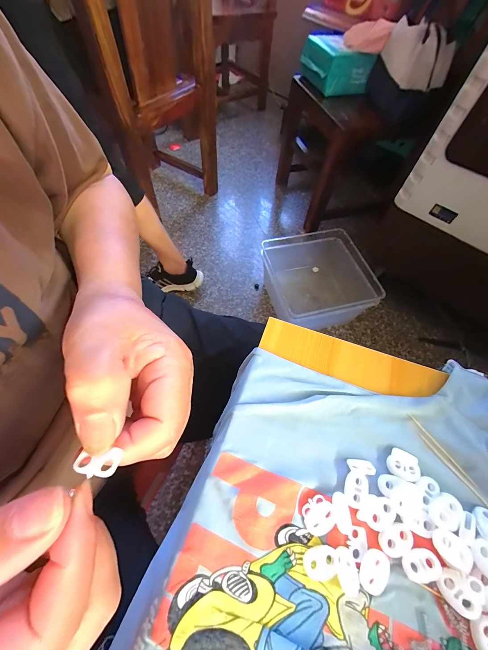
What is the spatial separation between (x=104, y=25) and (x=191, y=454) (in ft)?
3.479

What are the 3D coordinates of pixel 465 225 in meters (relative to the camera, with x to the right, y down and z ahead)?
(0.558, -0.250, 0.644)

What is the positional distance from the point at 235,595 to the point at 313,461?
90 mm

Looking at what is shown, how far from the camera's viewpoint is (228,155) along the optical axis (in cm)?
157.0

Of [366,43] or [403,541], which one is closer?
[403,541]

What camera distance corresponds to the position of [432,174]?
63.5 cm

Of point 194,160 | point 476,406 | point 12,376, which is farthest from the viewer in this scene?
point 194,160

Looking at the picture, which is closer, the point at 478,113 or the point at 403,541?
the point at 403,541

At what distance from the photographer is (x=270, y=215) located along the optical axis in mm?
1192

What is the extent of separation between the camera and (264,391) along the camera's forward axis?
213mm

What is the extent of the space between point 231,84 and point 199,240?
193.7 centimetres

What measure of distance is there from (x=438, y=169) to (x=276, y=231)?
0.629 meters

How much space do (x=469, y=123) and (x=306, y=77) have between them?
0.807 m

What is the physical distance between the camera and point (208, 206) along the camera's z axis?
1231 millimetres

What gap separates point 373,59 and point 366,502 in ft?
4.129

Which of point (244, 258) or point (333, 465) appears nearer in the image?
point (333, 465)

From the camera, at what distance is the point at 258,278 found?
3.313 feet

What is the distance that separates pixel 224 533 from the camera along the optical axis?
0.545 ft

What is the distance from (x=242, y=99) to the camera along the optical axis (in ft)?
6.786

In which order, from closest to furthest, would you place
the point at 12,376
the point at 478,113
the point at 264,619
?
the point at 264,619 < the point at 12,376 < the point at 478,113

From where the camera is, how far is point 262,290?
0.967m

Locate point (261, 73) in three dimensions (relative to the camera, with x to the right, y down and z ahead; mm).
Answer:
(127, -1814, 1843)

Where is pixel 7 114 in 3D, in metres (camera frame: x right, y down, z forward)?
(-0.144, -0.128, 0.155)
